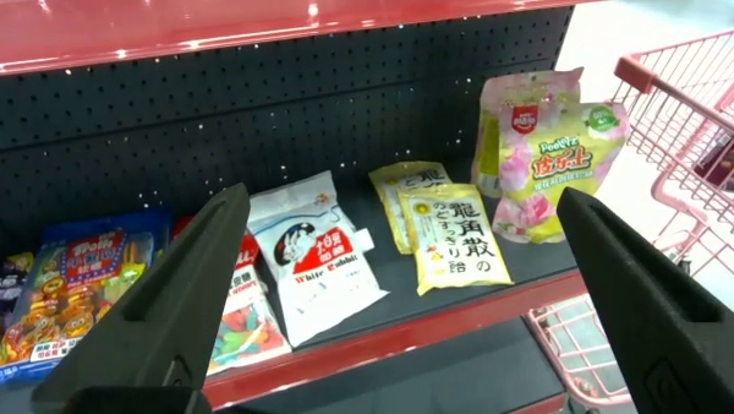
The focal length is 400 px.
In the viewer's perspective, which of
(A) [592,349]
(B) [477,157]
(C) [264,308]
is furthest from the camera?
(A) [592,349]

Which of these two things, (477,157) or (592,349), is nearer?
(477,157)

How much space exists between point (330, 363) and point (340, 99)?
37.1cm

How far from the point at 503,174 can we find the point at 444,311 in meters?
0.201

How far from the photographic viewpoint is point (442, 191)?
2.118 ft

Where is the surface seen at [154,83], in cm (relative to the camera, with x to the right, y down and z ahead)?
(-26.9, -15.5, 51.7)

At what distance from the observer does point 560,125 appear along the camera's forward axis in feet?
1.700

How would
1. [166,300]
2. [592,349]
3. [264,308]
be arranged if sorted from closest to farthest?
[166,300]
[264,308]
[592,349]

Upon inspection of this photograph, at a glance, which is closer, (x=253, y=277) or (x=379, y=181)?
(x=253, y=277)

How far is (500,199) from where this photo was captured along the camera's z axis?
0.645 metres

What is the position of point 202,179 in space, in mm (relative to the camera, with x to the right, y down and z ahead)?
(-251, -41, 618)

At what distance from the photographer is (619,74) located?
0.586m

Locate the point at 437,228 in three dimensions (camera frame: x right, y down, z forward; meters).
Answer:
(0.102, 0.032, 0.585)

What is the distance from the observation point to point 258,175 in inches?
25.41

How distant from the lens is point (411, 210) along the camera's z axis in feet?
2.000

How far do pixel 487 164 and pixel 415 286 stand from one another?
224 millimetres

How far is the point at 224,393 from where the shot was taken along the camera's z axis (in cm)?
46.8

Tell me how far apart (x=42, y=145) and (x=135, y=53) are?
43.7 cm

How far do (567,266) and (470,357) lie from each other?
38.9 cm

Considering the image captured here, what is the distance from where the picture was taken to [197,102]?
0.547 meters

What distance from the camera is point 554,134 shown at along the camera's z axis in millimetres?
519

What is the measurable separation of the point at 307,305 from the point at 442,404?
468 mm

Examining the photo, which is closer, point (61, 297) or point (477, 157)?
point (61, 297)
